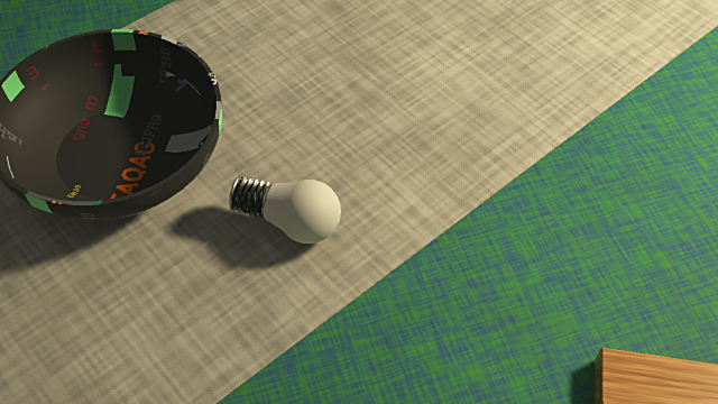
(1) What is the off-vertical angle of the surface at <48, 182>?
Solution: 62°
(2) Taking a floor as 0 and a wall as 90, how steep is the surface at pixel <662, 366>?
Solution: 0°
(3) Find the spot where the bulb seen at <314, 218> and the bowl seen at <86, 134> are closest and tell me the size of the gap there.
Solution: 16 millimetres
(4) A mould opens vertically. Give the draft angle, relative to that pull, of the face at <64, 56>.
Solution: 11°
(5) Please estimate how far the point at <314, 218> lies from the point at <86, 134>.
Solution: 134 millimetres
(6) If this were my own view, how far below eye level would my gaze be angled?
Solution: 54°
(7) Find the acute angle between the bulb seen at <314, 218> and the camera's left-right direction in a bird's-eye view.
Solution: 17°
